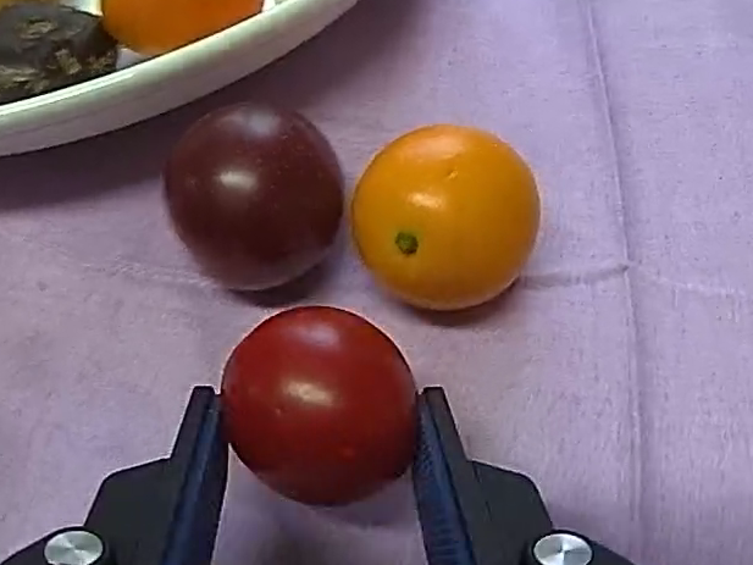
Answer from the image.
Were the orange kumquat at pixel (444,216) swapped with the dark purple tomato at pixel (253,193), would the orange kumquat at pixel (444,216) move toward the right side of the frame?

No

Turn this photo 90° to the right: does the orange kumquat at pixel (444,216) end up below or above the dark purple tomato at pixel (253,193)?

Below

